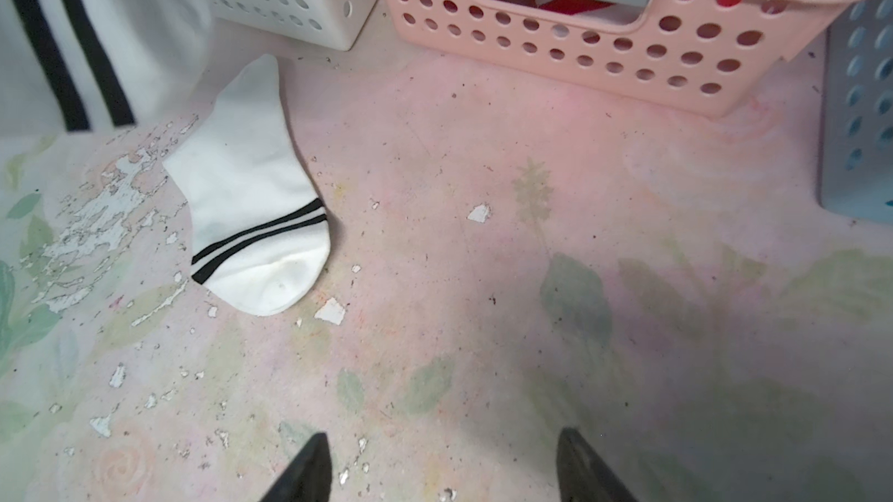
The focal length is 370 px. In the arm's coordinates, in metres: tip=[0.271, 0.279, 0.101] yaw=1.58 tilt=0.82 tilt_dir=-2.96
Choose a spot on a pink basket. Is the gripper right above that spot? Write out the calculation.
Pink basket: pixel (530, 44)
Going straight down, the gripper lands at: (470, 413)
Gap right in the picture ≈ 0.041 m
Gap up in the picture ≈ 0.177 m
Picture right, in the arm's axes = (cos(yaw), sin(yaw)) = (cos(1.58), sin(1.58)) = (-0.009, 1.000)
Picture up, in the arm's axes = (-sin(yaw), cos(yaw)) = (-1.000, -0.009)
Move = gap right · picture right + gap up · picture up = 0.041 · (-0.009, 1.000) + 0.177 · (-1.000, -0.009) = (-0.177, 0.039) m
Target = tip + move = (0.271, 0.279) + (-0.177, 0.039) = (0.094, 0.318) m
Distance to move = √((-0.177)² + 0.039²) = 0.181 m
Lined up (within 0.02 m)? 0.181 ≥ 0.02, so no
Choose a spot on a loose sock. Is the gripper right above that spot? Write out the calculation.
Loose sock: pixel (254, 210)
Going straight down, the gripper lands at: (470, 413)
Gap right in the picture ≈ -0.129 m
Gap up in the picture ≈ 0.104 m
Picture right, in the arm's axes = (cos(yaw), sin(yaw)) = (cos(1.58), sin(1.58)) = (-0.009, 1.000)
Picture up, in the arm's axes = (-sin(yaw), cos(yaw)) = (-1.000, -0.009)
Move = gap right · picture right + gap up · picture up = -0.129 · (-0.009, 1.000) + 0.104 · (-1.000, -0.009) = (-0.103, -0.130) m
Target = tip + move = (0.271, 0.279) + (-0.103, -0.130) = (0.168, 0.149) m
Distance to move = √((-0.103)² + (-0.130)²) = 0.166 m
Lined up (within 0.02 m)? 0.166 ≥ 0.02, so no
